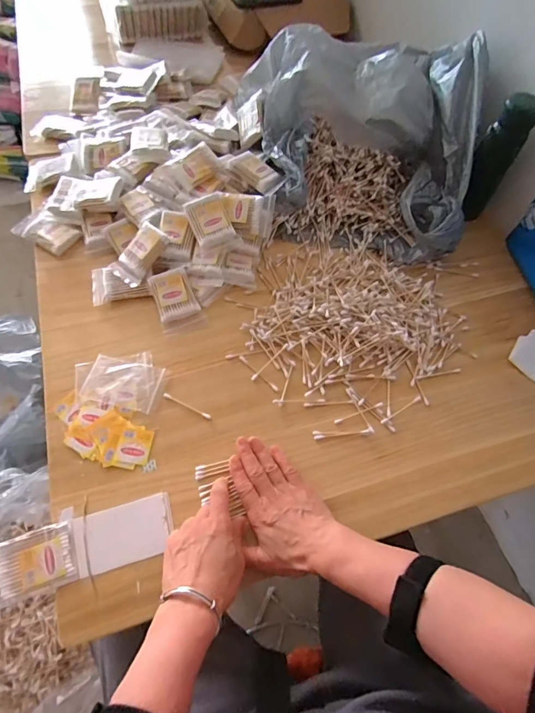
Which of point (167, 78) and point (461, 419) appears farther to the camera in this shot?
point (167, 78)

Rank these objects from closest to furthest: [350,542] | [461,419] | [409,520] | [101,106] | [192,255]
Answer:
[350,542]
[409,520]
[461,419]
[192,255]
[101,106]

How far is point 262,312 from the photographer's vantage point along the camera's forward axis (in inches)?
22.90

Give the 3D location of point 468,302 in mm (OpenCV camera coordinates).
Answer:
(296, -80, 605)

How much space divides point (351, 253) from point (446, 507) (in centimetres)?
37.7

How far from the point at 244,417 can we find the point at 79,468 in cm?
19.9

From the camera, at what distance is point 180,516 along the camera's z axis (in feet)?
1.521

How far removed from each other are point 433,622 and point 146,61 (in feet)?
3.378

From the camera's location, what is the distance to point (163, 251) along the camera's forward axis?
0.584 m

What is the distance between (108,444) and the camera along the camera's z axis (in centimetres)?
48.5

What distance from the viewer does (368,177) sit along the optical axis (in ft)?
2.166

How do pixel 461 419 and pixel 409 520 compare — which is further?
pixel 461 419

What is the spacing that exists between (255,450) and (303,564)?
13.4cm

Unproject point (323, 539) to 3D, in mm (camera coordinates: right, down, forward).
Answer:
(56, 183, 409)

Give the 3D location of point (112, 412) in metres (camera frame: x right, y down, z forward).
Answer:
(-0.191, 0.069, 0.504)

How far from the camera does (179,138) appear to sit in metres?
0.669

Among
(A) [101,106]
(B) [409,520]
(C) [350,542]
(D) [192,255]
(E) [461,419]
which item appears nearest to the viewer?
(C) [350,542]

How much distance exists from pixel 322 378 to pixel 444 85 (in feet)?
1.617

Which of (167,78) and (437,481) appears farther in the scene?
(167,78)

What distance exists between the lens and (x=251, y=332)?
22.25 inches

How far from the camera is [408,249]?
0.625 meters

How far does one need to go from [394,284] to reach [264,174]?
25.7 cm

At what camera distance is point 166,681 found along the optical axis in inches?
11.83
